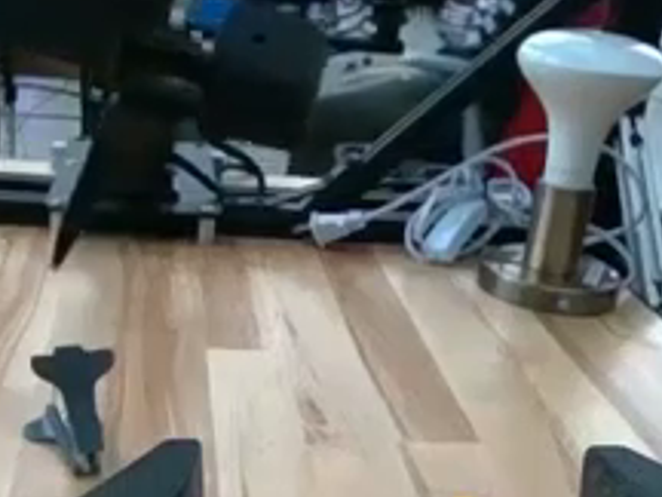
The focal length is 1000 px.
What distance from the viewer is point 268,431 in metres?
0.475

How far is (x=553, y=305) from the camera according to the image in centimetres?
66.0

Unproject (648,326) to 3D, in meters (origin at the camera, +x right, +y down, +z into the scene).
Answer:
(0.209, 0.053, 0.658)

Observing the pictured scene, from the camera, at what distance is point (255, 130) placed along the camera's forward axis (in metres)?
0.367

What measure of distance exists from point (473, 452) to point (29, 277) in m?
0.309

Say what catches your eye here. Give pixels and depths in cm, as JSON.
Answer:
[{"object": "dark staple remover", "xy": [72, 400], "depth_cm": 42.6}]

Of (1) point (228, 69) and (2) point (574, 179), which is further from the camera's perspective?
(2) point (574, 179)

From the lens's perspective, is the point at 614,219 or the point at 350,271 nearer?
the point at 350,271

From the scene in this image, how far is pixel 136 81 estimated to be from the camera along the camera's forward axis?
355mm

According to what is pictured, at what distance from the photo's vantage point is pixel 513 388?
1.800 feet

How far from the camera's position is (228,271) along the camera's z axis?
0.665 m

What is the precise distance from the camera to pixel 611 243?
74.0cm

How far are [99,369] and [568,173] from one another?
36.4 centimetres

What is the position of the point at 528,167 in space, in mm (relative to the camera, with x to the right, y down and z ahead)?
(147, -59, 753)

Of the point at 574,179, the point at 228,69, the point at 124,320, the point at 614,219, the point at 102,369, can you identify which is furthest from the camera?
the point at 614,219

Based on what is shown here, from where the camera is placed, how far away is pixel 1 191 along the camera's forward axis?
0.738m

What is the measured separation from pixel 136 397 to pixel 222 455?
0.222ft

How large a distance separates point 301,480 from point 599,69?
37.8 cm
